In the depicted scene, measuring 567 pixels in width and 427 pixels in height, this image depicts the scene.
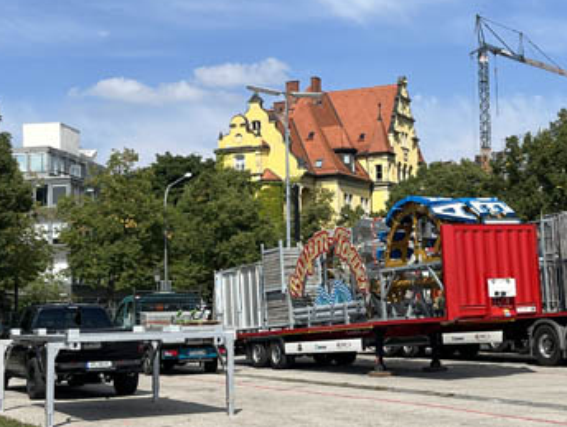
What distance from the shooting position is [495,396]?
1679 cm

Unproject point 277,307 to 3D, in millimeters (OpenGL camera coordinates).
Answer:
(-135, -2377, -26487)

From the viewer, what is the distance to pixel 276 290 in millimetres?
26560

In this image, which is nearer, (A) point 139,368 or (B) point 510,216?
(A) point 139,368

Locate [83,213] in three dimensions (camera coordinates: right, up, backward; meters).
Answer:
(-10.61, -0.02, -56.99)

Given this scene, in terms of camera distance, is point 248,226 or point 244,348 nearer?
point 244,348

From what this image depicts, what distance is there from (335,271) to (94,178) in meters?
37.1

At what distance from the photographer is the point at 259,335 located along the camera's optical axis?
1066 inches

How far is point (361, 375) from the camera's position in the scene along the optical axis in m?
23.6

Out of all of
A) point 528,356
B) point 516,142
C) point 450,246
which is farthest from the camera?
point 516,142

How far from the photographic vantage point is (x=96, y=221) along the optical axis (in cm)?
5586

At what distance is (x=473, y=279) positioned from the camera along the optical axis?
20311mm

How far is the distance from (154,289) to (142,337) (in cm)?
4375

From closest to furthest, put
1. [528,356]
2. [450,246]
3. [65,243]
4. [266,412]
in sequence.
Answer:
[266,412], [450,246], [528,356], [65,243]

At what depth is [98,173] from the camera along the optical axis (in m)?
59.7

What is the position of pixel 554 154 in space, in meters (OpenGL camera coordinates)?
(12.55, 2.76, -47.55)

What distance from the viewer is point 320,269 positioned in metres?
24.9

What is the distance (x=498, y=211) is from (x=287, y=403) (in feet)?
24.1

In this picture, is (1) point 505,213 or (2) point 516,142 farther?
(2) point 516,142

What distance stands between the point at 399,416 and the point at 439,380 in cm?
704

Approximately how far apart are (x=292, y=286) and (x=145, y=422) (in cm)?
1171

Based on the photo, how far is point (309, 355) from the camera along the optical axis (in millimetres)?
24985

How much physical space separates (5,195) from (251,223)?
15.2 m
